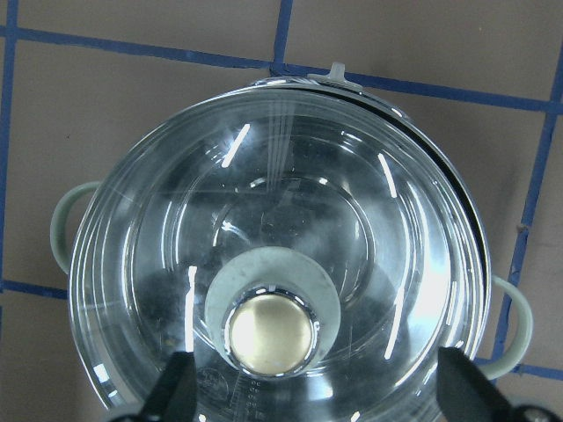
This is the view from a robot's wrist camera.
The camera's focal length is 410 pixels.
(1) Along the viewing direction, how far away is the knob?
A) 7 inches B) 3 inches C) 4 inches
Solution: A) 7 inches
(2) Can the hand, opened 0.7 inches, get around the knob?
A) No B) Yes
Solution: A) No
